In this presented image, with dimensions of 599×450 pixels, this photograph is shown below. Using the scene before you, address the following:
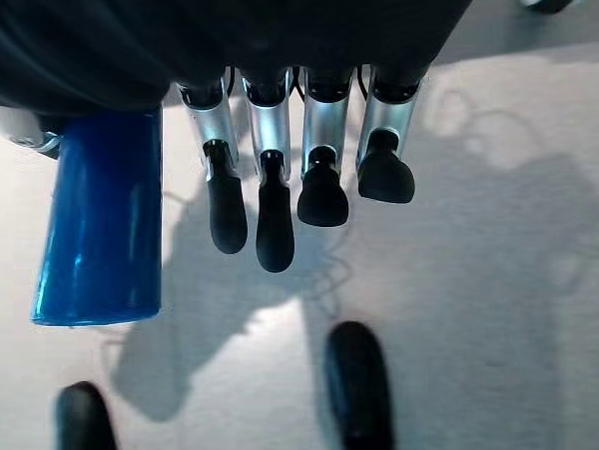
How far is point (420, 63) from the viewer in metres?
0.083

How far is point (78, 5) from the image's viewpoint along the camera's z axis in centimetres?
5.0

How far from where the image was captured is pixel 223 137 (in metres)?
0.141

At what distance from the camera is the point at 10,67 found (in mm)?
59

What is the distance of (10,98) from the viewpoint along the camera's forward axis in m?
0.066

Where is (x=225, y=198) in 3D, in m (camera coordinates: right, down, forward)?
(-0.031, -0.011, 0.130)

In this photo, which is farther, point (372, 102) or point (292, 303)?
point (292, 303)

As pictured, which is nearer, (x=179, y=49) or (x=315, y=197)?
(x=179, y=49)

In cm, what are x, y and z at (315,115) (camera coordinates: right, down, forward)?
(0.6, -4.2, 12.4)

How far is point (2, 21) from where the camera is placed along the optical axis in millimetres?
71

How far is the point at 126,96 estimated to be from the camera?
0.069 meters

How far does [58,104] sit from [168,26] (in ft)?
0.134

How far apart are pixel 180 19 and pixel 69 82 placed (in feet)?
0.086

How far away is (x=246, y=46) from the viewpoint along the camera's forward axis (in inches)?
2.43

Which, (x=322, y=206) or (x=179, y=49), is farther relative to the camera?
(x=322, y=206)

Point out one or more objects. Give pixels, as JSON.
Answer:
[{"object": "handle", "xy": [98, 222]}]

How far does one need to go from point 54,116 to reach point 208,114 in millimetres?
57

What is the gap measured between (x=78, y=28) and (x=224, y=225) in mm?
77
